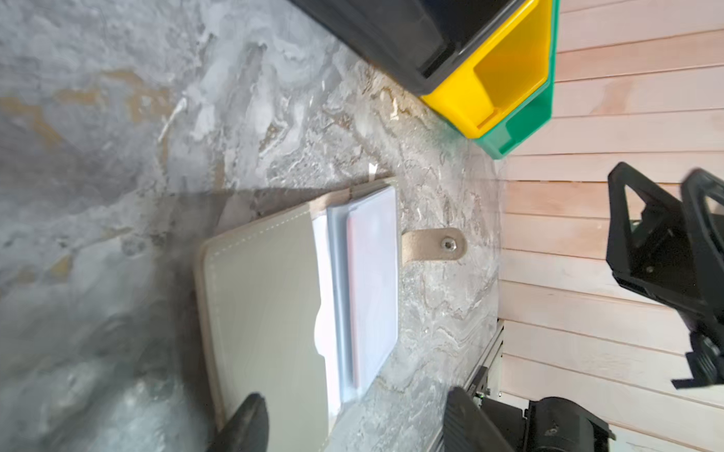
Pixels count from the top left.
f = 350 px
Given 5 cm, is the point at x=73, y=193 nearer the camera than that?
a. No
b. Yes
a. No

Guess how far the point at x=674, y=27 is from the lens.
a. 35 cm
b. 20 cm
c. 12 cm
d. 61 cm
d. 61 cm

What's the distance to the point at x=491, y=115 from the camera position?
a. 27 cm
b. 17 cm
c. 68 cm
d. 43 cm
a. 27 cm

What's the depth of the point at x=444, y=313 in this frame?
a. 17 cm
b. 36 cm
b. 36 cm

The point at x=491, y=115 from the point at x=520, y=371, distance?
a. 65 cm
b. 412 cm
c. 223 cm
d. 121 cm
a. 65 cm

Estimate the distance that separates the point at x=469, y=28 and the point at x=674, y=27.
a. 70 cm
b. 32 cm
a. 70 cm

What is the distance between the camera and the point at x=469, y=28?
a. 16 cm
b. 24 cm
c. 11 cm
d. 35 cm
a. 16 cm

